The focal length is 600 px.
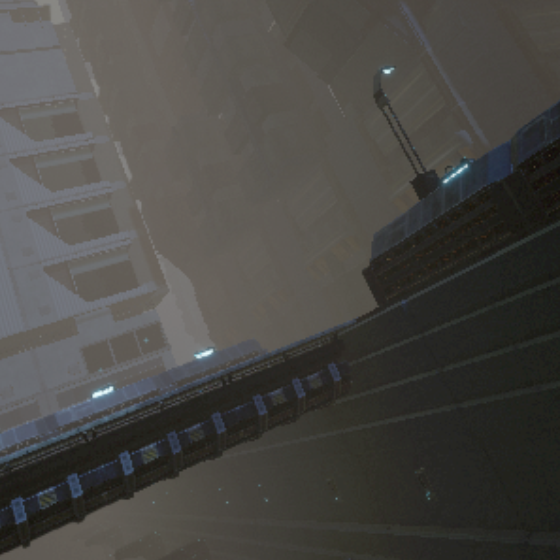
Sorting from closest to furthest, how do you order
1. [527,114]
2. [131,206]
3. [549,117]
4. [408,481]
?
[549,117] < [408,481] < [527,114] < [131,206]

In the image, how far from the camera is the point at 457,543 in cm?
1778

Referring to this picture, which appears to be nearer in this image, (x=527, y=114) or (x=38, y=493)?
(x=38, y=493)

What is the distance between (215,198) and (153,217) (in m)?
15.8

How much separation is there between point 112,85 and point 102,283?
78.2ft

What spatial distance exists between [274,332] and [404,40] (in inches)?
1212

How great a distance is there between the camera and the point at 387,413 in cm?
1867

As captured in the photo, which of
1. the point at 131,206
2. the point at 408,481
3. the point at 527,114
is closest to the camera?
the point at 408,481

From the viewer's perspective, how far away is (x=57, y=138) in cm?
6041

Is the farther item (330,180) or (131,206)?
(131,206)

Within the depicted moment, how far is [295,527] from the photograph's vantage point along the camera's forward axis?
26730mm

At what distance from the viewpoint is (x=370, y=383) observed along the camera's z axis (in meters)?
18.9

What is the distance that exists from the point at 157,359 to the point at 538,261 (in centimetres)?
4912

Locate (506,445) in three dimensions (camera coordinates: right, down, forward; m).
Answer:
(5.21, 3.72, 15.38)

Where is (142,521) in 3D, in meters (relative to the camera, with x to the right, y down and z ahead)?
(-11.96, 20.01, 53.89)

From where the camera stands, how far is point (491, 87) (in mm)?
29577

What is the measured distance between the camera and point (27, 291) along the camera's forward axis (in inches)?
2156

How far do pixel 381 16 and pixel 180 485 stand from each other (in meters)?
31.6

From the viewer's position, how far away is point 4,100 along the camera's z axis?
59.3m

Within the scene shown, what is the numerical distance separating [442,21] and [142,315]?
39.3 metres

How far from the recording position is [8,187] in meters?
56.8

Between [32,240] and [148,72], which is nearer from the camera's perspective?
[32,240]

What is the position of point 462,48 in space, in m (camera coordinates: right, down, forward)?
(9.18, -11.87, 30.05)
